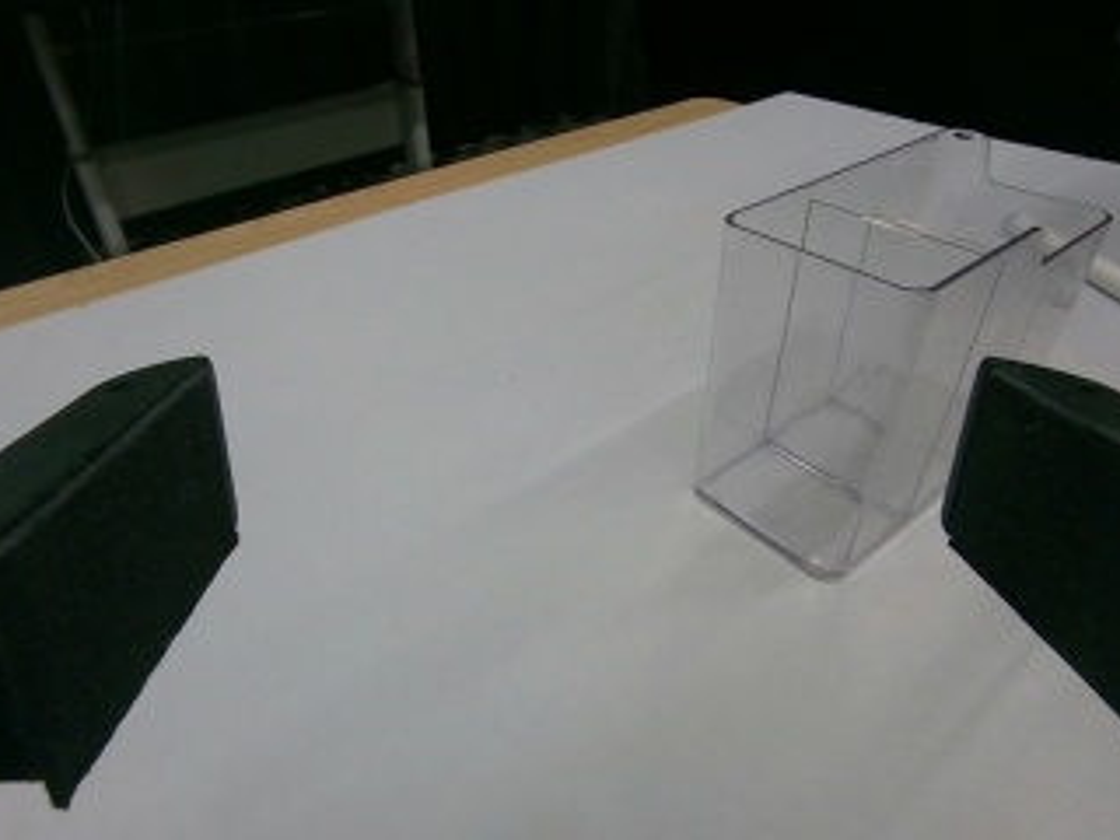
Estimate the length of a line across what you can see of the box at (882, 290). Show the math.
True span ≈ 16.4 cm
Edge pixels: (727, 513), (988, 140)
Apparent span = √((988 - 727)² + (513 - 140)²) = 455 px
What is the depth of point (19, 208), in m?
1.58
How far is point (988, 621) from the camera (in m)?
0.22
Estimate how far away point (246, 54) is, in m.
1.72
